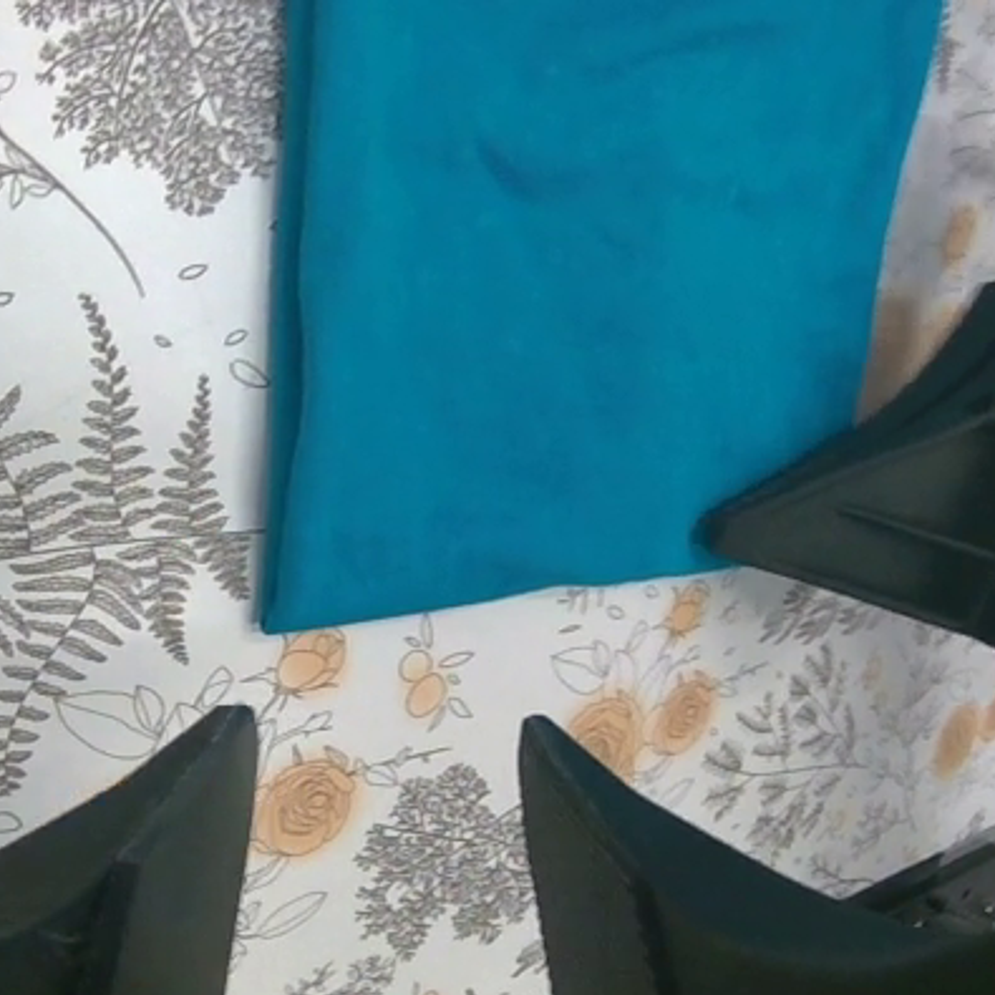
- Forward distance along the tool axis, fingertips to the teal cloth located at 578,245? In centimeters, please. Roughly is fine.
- Roughly 14 centimeters.
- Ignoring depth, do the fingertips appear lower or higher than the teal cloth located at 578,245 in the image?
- The fingertips are lower in the image.
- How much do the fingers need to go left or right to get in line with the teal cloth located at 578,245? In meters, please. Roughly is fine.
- Something like 0.05 meters to the right.
